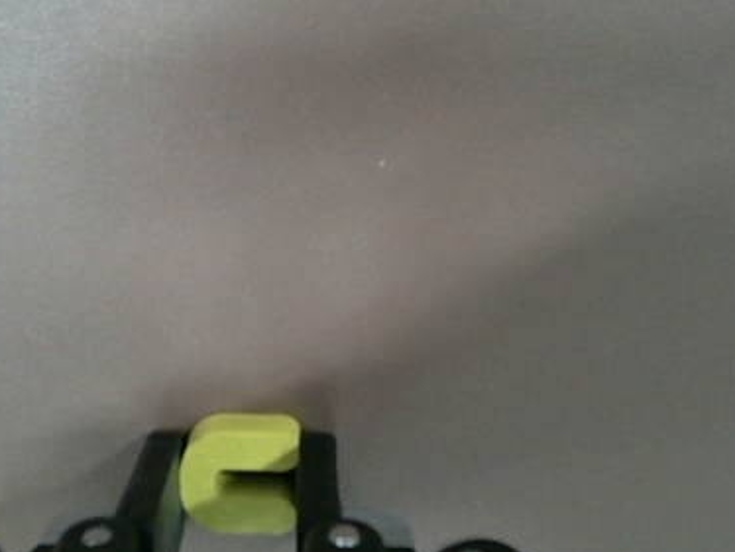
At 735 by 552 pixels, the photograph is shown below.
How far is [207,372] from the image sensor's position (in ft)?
0.502

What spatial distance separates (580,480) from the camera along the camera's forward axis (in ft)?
0.551

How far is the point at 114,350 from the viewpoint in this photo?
15.0 centimetres

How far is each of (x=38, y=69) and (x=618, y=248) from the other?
115 millimetres

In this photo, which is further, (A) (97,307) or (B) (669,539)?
(B) (669,539)

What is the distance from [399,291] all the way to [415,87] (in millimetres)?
40

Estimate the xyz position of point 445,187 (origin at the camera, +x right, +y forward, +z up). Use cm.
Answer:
(1.4, 14.6, 1.7)

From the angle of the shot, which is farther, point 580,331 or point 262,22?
point 580,331

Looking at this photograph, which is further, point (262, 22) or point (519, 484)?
point (519, 484)

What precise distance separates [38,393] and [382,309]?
0.072 meters

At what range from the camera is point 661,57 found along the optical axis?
142mm

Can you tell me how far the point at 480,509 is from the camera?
6.62 inches

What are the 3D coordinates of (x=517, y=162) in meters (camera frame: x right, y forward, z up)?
(0.028, 0.145, 0.022)

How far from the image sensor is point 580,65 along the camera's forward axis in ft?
0.463

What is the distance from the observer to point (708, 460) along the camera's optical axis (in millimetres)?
169

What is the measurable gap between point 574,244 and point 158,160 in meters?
0.082

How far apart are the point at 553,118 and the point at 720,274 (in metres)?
0.047

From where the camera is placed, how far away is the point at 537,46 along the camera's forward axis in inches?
5.48

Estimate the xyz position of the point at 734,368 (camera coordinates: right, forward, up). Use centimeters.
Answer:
(7.4, 16.3, -1.8)

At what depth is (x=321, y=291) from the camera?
15.0 cm

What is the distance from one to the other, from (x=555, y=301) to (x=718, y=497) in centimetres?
5.8
